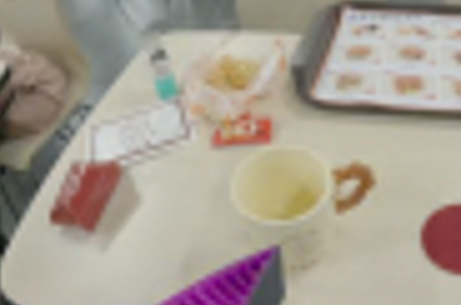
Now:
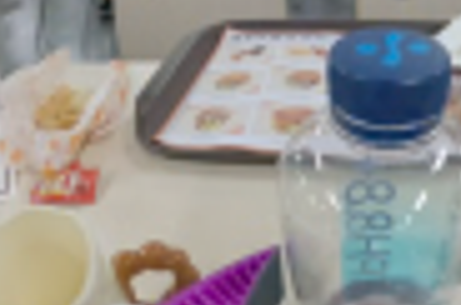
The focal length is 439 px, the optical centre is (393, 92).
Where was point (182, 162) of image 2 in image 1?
[331, 113]
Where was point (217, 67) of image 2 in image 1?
[344, 40]
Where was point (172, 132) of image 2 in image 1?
[321, 91]
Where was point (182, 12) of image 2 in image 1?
out of view
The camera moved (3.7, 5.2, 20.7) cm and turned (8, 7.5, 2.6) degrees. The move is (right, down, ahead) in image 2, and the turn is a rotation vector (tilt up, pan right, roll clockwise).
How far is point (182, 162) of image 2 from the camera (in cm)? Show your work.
Same point in image 1: (331, 113)
Lens distortion: too large to triangulate
Depth by eye ≈ 36.8 cm
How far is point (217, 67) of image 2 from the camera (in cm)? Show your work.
Same point in image 1: (344, 40)
Lens distortion: too large to triangulate
Depth by eye ≈ 51.5 cm
